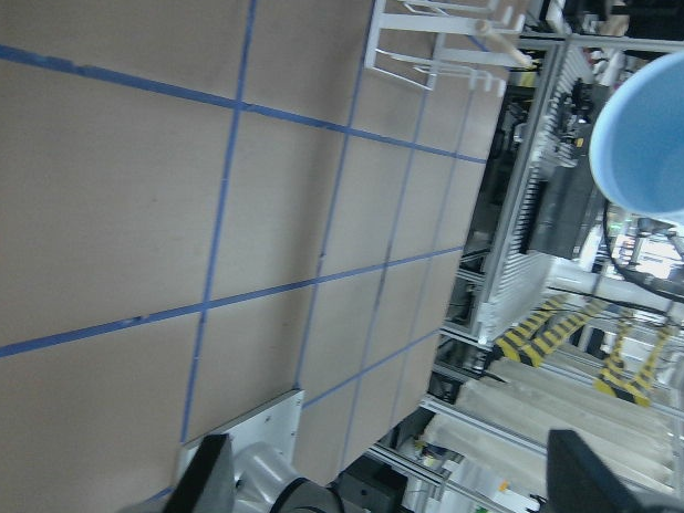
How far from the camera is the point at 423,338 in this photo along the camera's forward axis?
136.5 centimetres

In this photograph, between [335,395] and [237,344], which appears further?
[335,395]

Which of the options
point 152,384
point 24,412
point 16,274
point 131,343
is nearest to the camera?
point 16,274

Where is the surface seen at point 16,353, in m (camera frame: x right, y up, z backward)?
(-0.281, -0.084, -0.444)

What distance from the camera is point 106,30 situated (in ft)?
1.424

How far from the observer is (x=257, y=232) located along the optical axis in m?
0.674

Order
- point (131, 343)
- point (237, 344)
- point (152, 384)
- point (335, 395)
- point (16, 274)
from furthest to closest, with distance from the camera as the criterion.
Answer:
1. point (335, 395)
2. point (237, 344)
3. point (152, 384)
4. point (131, 343)
5. point (16, 274)

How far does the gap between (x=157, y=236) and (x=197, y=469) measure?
44.9cm

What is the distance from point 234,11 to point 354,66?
252 mm

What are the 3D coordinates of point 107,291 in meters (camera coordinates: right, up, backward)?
(-0.229, -0.034, -0.506)

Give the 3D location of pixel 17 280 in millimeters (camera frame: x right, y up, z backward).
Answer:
(-270, -20, -429)

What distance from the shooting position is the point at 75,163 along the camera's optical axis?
0.444 metres

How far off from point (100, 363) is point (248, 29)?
0.387 meters

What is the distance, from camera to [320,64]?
68.7cm

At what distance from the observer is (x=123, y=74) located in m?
0.458

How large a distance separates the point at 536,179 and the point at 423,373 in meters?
0.969

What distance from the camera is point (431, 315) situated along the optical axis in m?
1.369

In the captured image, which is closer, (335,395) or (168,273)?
(168,273)

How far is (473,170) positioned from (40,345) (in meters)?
1.103

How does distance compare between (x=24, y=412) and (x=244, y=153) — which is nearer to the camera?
(x=24, y=412)

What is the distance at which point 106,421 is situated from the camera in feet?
1.805

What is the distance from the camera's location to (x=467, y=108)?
46.36 inches

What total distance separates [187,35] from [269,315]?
393 millimetres
